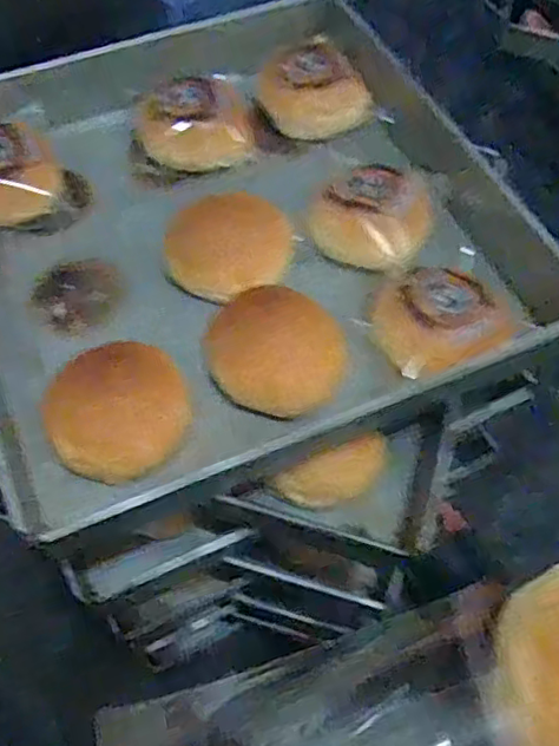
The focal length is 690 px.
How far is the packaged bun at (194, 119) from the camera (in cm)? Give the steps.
Edges: (133, 129), (253, 129)
Physical size ≈ 10.5 cm
Apparent size = 253 − 133 = 120 px
Depth = focal length × physical size / apparent size = 690 × 10.5 / 120 = 60.4 cm
